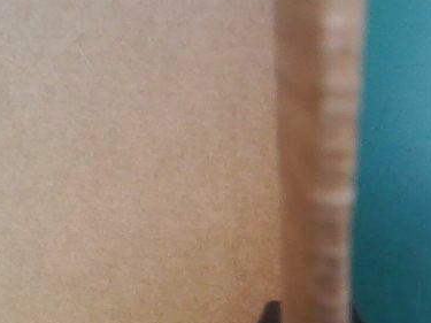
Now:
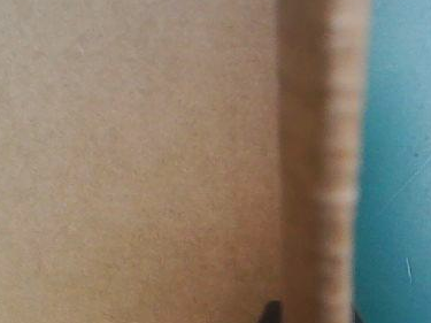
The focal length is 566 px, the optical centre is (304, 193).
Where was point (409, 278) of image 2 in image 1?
out of view
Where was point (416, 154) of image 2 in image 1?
out of view
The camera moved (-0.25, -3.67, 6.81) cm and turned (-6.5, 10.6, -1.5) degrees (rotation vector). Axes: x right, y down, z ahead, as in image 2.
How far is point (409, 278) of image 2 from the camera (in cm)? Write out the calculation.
In image 1: out of view, so can't triangulate
Estimated depth: about 27.8 cm
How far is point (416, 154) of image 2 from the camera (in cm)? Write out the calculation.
In image 1: out of view, so can't triangulate
Estimated depth: about 28.2 cm
